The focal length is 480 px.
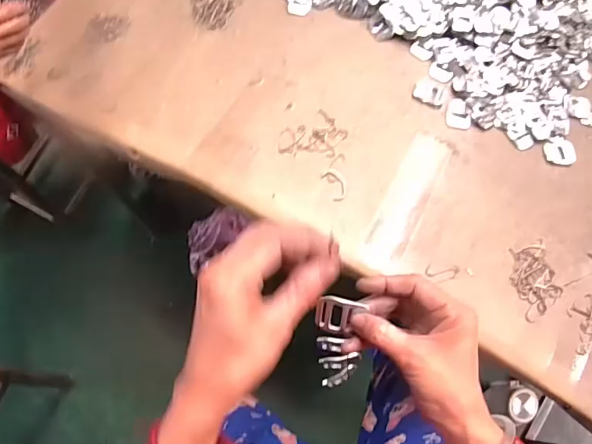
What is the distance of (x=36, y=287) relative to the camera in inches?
53.01

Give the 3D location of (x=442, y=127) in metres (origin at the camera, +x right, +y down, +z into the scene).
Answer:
(0.173, -0.117, 0.547)

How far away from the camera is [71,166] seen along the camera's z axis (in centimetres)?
145.8

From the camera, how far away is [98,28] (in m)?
0.649

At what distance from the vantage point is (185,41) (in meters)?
0.622

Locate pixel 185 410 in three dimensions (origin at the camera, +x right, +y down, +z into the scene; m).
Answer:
(-0.069, 0.116, 0.276)

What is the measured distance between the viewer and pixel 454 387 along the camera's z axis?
29.2cm

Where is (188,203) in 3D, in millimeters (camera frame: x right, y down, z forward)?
(-295, -54, 1302)

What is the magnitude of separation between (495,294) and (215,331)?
0.332 meters

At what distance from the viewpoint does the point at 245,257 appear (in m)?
0.278

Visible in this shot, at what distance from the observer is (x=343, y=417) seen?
1.016 m

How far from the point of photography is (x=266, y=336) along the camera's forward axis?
0.901 feet

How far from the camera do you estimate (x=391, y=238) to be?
50.0cm
